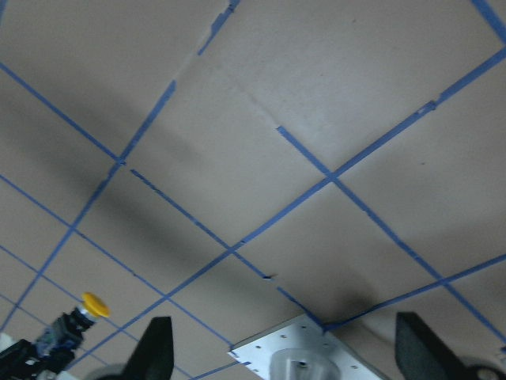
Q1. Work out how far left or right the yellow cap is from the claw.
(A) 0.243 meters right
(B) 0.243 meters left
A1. B

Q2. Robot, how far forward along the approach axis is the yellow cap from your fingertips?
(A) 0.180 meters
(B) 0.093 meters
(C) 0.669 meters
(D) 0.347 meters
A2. D

